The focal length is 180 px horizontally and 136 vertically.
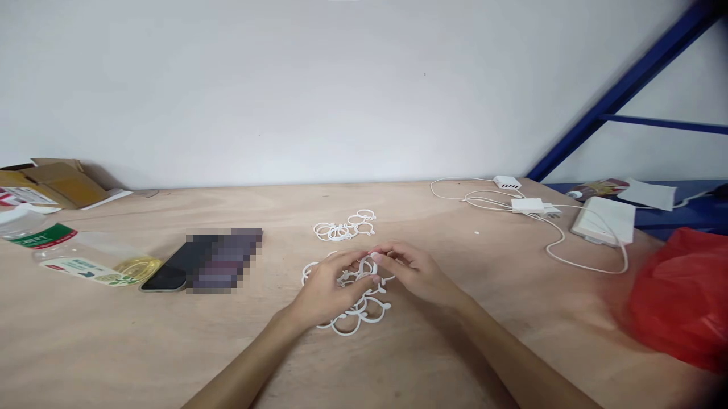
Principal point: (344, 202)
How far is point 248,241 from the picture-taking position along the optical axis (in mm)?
391

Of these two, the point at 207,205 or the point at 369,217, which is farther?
the point at 207,205

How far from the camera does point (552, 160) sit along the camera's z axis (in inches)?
22.59

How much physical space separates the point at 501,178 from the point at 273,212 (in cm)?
74.5

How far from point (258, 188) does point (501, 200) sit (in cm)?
77.2

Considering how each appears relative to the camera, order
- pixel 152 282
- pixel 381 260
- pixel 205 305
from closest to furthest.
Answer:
pixel 381 260 < pixel 205 305 < pixel 152 282

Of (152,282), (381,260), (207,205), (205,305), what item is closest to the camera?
(381,260)

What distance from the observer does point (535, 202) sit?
0.440 m

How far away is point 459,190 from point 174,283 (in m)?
0.758

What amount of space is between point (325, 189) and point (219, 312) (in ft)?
1.448

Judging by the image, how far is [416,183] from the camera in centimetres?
60.5

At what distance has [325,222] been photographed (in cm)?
44.0

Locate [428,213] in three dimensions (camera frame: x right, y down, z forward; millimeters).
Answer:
(222, 38, 467)

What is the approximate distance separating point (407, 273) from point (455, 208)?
362mm

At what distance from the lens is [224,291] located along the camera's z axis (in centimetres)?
28.4

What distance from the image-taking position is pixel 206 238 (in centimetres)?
37.6

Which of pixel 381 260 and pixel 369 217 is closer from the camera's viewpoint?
pixel 381 260

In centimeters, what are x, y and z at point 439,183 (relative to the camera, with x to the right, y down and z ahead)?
(32.9, -9.0, 60.7)

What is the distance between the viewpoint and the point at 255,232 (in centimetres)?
41.6

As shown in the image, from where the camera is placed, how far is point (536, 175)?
2.056 feet

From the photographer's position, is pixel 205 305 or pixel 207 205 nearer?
pixel 205 305

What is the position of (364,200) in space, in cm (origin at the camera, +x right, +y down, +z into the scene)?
(6.0, -0.9, 52.4)

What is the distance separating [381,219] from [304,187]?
12.19 inches
